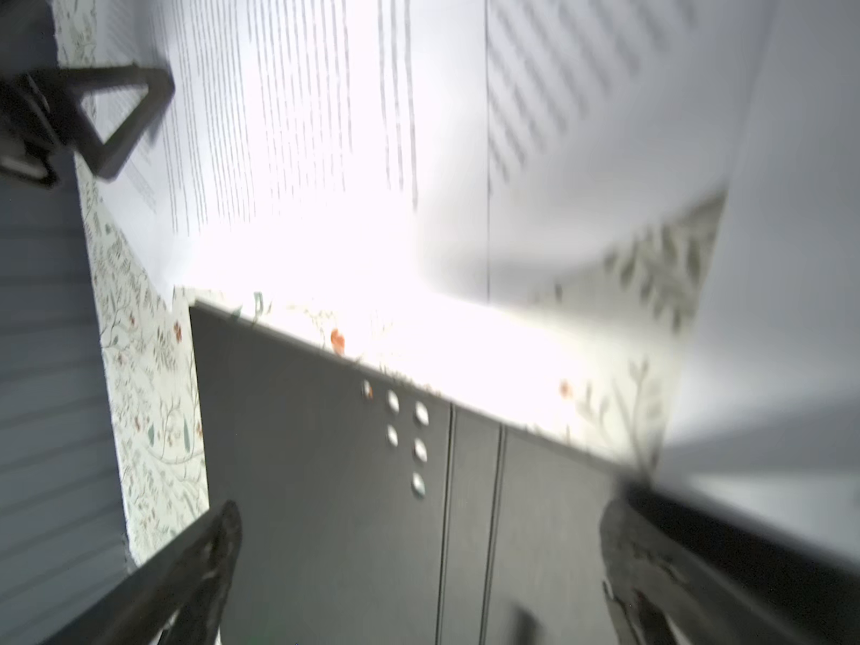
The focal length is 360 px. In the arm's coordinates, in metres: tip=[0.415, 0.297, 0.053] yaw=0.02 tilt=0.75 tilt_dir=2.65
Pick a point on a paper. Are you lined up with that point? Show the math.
Paper: pixel (621, 81)
Going straight down, the gripper lands at: (493, 458)
Offset right in the image ~ 0.034 m
Offset up in the image ~ 0.104 m
Image right, in the arm's axes = (cos(yaw), sin(yaw)) = (cos(0.02), sin(0.02)) = (1.000, 0.020)
Image up, in the arm's axes = (-sin(yaw), cos(yaw)) = (-0.020, 1.000)
Move = offset right * image right + offset up * image up = 0.034 * (1.000, 0.020) + 0.104 * (-0.020, 1.000) = (0.032, 0.105) m
Target = tip + move = (0.415, 0.297) + (0.032, 0.105) = (0.447, 0.402) m
Length of the move = sqrt(0.032**2 + 0.105**2) = 0.110 m
Lined up (within 0.02 m)? 0.110 >= 0.02, so no
